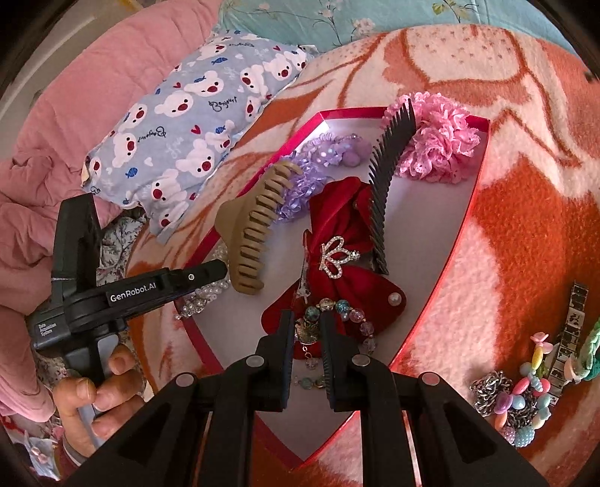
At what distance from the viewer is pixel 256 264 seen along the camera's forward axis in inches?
7.39

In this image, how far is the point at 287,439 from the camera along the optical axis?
10.6cm

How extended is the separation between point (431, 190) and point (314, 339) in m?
0.137

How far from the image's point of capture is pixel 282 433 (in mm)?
109

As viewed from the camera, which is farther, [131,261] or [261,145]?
[131,261]

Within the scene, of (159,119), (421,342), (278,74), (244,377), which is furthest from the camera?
(278,74)

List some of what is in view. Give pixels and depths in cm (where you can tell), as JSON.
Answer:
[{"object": "red-rimmed tray", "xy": [431, 224], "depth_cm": 14.2}, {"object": "bear pillow", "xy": [188, 124], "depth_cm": 32.6}, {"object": "red velvet bow", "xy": [338, 270], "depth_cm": 14.0}, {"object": "beaded bracelet", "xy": [339, 307]}]

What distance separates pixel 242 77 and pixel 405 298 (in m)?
0.484

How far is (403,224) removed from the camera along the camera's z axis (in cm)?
15.3

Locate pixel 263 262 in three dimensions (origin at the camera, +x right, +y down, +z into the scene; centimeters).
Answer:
(-3.7, 0.4, 20.2)

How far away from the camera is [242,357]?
0.531 ft

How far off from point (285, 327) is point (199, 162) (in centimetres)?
38.3

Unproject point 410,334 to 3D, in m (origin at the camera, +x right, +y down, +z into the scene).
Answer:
(0.048, 0.035, 0.094)

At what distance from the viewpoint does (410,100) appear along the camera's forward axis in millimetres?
144

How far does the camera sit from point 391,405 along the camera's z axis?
0.054 metres

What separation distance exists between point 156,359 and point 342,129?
0.367 m

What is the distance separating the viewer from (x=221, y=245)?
0.232m

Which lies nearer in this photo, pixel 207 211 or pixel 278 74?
pixel 207 211
